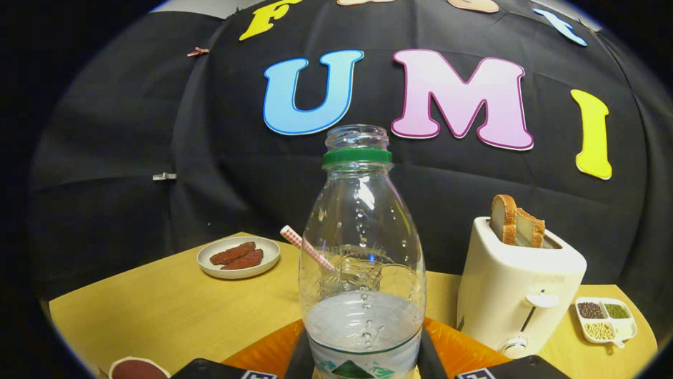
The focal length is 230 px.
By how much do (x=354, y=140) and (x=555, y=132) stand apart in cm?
56.8

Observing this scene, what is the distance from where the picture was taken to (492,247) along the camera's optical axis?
179 millimetres

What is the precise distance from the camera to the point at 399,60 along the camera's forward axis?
501mm

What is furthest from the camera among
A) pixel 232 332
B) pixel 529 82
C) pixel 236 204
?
pixel 236 204

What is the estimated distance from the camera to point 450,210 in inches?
18.68

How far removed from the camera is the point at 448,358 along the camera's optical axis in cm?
6.7

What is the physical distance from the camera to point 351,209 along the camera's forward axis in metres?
0.094

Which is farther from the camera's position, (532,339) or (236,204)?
(236,204)

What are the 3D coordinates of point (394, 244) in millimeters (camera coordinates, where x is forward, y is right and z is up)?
(89, 23, -25)

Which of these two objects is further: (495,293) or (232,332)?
(232,332)

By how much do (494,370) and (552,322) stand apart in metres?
0.178

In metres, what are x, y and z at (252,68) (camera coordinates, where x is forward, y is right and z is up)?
(0.714, -0.321, 0.522)

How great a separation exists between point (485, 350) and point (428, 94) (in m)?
0.556

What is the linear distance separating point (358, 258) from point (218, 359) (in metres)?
0.265

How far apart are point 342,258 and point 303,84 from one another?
2.188ft

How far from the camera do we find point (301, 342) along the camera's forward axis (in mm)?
94

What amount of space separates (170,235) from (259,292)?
732 millimetres

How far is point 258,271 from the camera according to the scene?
1.386ft

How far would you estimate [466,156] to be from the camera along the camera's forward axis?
1.486 feet

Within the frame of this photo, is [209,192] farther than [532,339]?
Yes

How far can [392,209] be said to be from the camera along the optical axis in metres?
0.096

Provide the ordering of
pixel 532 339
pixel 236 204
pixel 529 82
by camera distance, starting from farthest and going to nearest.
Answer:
pixel 236 204 → pixel 529 82 → pixel 532 339

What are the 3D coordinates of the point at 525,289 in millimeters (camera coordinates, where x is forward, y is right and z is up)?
(131, 158, -91)
